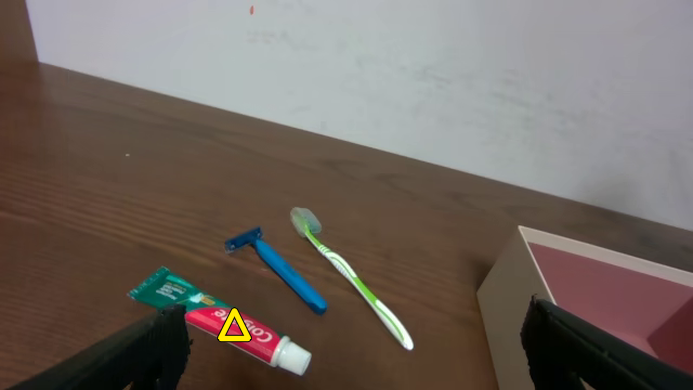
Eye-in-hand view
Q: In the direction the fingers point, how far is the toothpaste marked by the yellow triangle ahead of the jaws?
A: 11.7 centimetres
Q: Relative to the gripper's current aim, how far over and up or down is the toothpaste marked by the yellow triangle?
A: 8.3 centimetres to the left, 12.4 centimetres down
